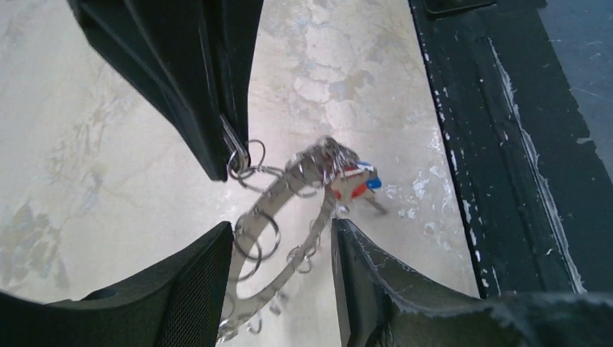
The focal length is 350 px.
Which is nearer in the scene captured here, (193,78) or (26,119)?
(193,78)

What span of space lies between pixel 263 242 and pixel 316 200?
0.199 ft

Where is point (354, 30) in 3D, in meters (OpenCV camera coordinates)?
(0.053, -0.157, 0.375)

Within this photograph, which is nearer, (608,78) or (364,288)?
(364,288)

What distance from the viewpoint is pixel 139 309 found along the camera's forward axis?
6.4cm

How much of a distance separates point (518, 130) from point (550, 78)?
61mm

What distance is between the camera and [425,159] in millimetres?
308

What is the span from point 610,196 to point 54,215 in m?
0.507

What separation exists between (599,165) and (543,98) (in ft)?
0.233

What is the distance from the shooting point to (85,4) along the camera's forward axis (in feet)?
0.360

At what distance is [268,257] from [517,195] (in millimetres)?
213

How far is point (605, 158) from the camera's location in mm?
275

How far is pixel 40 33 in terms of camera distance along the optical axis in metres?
0.468

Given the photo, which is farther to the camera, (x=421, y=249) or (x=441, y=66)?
(x=441, y=66)

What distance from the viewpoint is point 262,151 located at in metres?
0.340

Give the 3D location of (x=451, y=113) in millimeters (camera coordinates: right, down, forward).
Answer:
(134, -56, 318)

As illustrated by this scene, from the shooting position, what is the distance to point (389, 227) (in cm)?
29.3

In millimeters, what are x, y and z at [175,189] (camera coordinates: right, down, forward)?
(-130, 16, 342)

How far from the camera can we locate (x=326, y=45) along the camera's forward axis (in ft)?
1.227

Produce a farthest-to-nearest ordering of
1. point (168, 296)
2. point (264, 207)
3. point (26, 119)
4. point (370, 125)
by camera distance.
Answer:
point (26, 119) > point (370, 125) > point (264, 207) > point (168, 296)

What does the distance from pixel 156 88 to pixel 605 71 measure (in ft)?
1.202

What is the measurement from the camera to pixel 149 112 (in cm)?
38.3

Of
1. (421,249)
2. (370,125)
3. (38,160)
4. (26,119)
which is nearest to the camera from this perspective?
(421,249)
